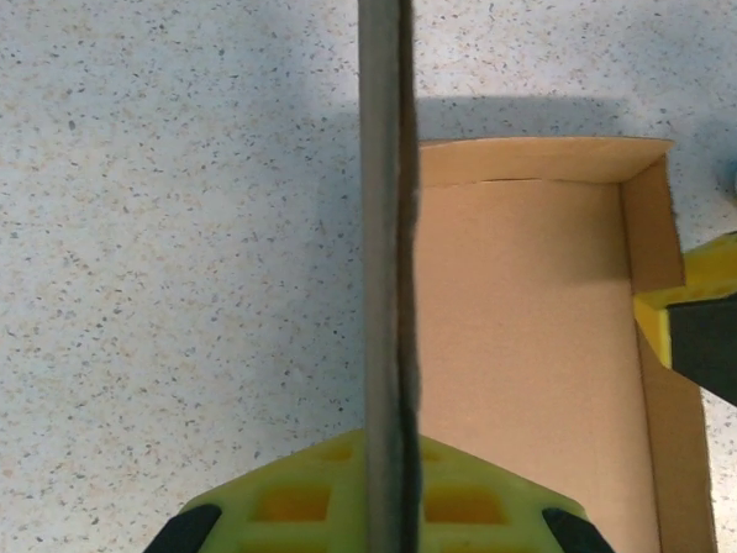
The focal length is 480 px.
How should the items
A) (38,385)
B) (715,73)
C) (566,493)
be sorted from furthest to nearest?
(715,73), (566,493), (38,385)

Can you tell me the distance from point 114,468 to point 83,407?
0.123 feet

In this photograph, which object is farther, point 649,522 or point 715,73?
point 715,73

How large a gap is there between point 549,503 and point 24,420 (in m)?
0.293

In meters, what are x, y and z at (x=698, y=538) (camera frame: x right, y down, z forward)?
(0.188, 0.150, 0.269)

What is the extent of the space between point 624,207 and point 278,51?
0.791 ft

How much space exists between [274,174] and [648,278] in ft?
0.780

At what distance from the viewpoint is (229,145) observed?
286 mm

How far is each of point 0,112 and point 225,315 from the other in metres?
0.169

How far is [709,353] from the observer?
0.219 meters

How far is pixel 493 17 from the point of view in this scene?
0.316 m

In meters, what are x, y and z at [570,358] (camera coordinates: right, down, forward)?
(0.126, 0.051, 0.296)

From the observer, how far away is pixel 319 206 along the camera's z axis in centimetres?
29.1

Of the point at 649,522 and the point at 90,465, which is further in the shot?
the point at 649,522

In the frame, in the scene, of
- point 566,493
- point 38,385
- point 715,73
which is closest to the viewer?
point 38,385

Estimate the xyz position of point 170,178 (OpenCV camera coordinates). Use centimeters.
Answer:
(-11.5, -5.7, 28.0)

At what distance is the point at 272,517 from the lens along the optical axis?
0.070m

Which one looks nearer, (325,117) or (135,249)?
(135,249)

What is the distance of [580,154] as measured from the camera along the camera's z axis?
267 millimetres

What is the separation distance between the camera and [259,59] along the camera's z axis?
0.958ft

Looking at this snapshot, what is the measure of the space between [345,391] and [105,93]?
22.3 cm

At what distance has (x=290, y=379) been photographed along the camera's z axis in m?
0.282

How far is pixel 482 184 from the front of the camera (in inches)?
11.72
